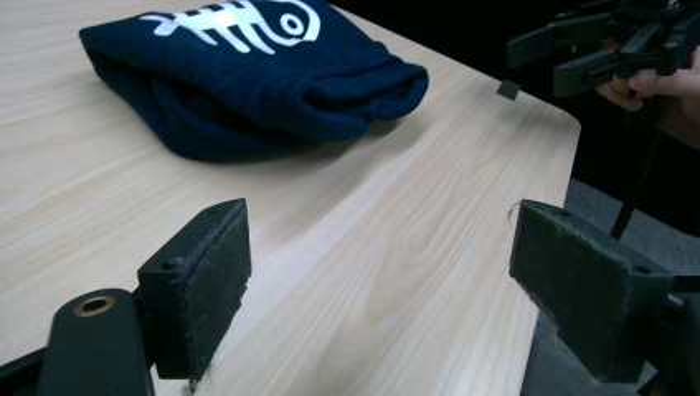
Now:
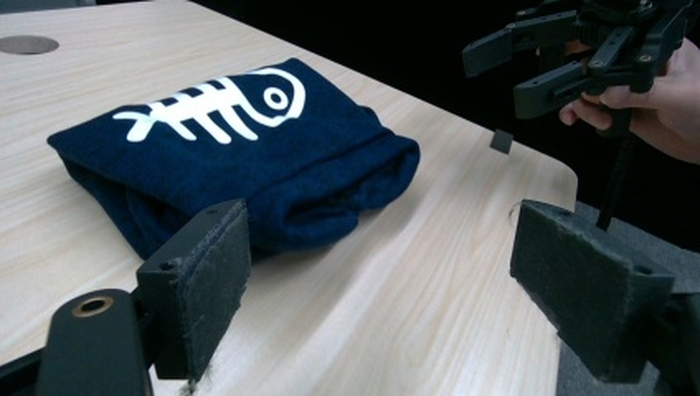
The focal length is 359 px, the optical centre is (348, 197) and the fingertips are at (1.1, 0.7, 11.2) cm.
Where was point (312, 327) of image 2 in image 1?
[323, 212]
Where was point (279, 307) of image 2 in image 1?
[292, 195]
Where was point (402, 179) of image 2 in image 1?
[410, 99]
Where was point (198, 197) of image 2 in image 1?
[221, 78]
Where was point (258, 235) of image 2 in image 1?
[276, 110]
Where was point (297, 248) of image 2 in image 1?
[313, 128]
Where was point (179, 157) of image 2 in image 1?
[203, 49]
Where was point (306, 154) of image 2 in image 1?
[320, 67]
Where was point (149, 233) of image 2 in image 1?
[174, 115]
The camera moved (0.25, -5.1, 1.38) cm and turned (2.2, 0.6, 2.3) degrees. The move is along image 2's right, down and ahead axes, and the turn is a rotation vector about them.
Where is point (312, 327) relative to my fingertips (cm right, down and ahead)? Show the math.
Same point in image 1: (323, 212)
Lens distortion: small
Corrected for the turn = (323, 212) rotated by (-2.2, -0.6, -2.3) degrees = (320, 227)
Parallax in y = 227 - 327 = -100 px
Pixels from centre = 227 - 197 = 30 px
Depth = (focal length · move down - pixels from centre · move ahead) / parallax = (359 · (-5.1) - 30 · 1.38) / (-100) = (-1830.9 - 41.4) / (-100) = -1872.3 / (-100) = 18.7 cm
Right of the camera = (x - centre x) · depth / focal length = (312 - 348) · 18.7 / 359 = -1.9 cm
Down from the camera = (y - centre y) · depth / focal length = (327 - 197) · 18.7 / 359 = 6.8 cm
Offset = (right, down, depth) - fingertips = (-1.9, 6.8, 18.7) - (1.1, 0.7, 11.2) = (-3.0, 6.1, 7.5) cm
Between the fingers? no
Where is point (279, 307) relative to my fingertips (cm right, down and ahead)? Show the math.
Same point in image 1: (292, 195)
Lens distortion: small
Corrected for the turn = (292, 195) rotated by (-2.2, -0.6, -2.3) degrees = (288, 211)
Parallax in y = 211 - 307 = -96 px
Pixels from centre = 211 - 197 = 14 px
Depth = (focal length · move down - pixels from centre · move ahead) / parallax = (359 · (-5.1) - 14 · 1.38) / (-96) = (-1830.9 - 19.32) / (-96) = -1850.22 / (-96) = 19.3 cm
Right of the camera = (x - centre x) · depth / focal length = (279 - 348) · 19.3 / 359 = -3.7 cm
Down from the camera = (y - centre y) · depth / focal length = (307 - 197) · 19.3 / 359 = 5.9 cm
Offset = (right, down, depth) - fingertips = (-3.7, 5.9, 19.3) - (1.1, 0.7, 11.2) = (-4.8, 5.2, 8.1) cm
Between the fingers? no
